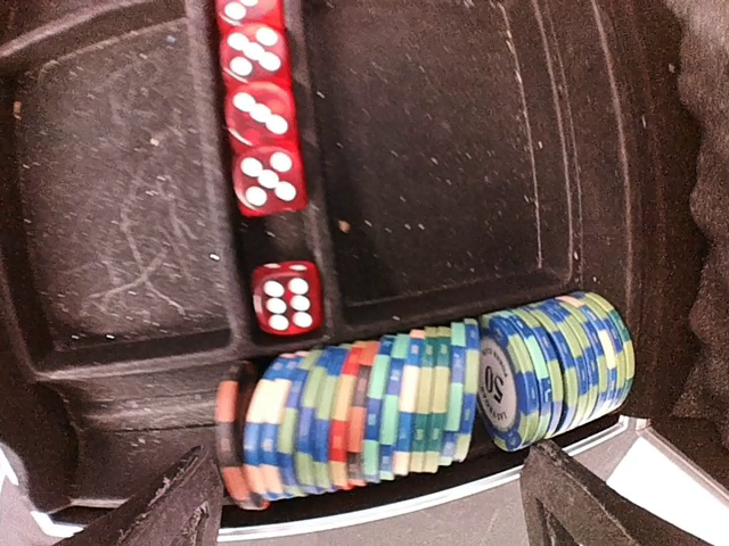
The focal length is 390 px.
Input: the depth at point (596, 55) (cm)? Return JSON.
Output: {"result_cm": 7.9}
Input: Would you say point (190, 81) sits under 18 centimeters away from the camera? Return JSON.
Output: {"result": true}
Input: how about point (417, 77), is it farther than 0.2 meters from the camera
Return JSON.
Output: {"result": false}
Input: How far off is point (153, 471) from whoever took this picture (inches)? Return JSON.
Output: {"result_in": 3.9}
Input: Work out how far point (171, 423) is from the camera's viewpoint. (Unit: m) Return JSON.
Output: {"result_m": 0.108}
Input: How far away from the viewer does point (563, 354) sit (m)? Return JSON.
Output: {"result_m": 0.086}
